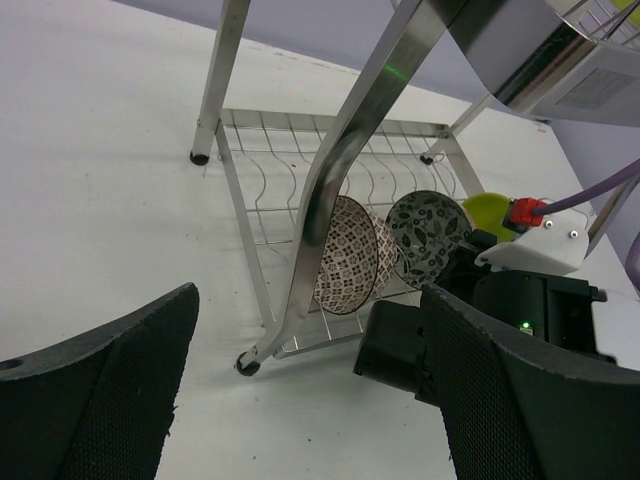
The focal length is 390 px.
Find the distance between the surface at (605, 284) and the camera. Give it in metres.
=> 0.71 metres
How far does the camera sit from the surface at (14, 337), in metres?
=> 0.33 metres
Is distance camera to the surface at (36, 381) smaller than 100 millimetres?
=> Yes
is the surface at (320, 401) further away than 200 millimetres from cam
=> Yes
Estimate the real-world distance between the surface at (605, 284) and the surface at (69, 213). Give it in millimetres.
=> 840 millimetres
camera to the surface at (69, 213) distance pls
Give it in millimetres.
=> 392 millimetres
